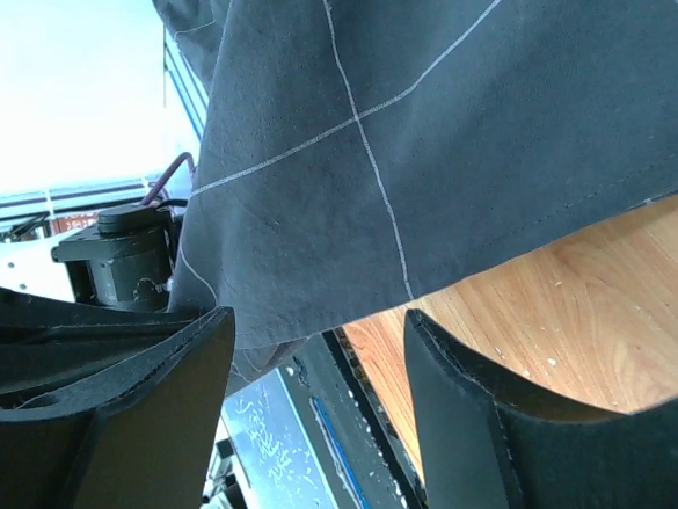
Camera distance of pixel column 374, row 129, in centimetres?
The camera is 15.7 centimetres from pixel column 374, row 129.
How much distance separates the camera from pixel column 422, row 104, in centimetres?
Somewhere near 14.9 centimetres.
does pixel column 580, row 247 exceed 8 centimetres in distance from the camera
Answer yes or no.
Yes.
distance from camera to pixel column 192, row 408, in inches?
Looks like 4.2 inches.
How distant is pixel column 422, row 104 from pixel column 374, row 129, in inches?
Close to 0.7 inches.
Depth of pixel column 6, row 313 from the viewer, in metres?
Close to 0.165 metres.
